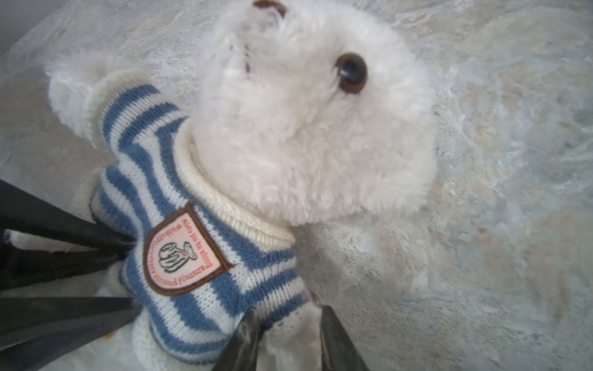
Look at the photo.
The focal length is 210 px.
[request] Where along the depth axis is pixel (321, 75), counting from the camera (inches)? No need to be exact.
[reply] Roughly 3 inches.
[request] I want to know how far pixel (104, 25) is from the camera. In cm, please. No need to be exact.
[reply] 32 centimetres.
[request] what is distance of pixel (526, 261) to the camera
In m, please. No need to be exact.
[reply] About 0.13 metres.
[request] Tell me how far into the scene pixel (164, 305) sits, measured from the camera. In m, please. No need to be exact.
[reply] 0.09 metres, roughly.
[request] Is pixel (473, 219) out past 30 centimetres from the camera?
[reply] No.
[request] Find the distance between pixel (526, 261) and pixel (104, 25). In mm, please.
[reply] The distance is about 546 millimetres.
